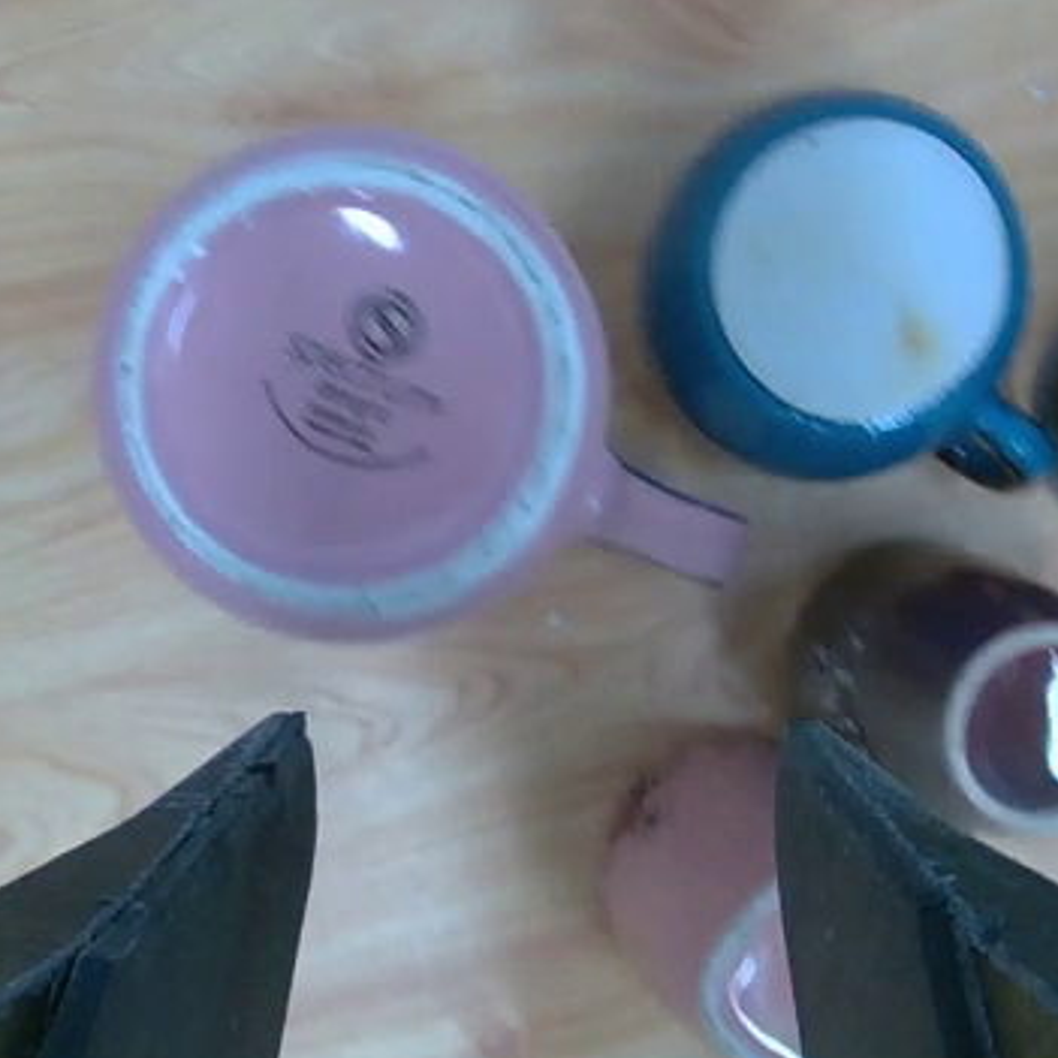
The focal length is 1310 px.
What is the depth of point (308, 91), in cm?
32.1
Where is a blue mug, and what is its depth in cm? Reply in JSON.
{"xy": [836, 257], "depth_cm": 26.8}
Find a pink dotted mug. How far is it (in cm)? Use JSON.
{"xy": [348, 345], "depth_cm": 21.6}
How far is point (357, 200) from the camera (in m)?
0.211
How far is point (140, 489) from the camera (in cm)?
21.1
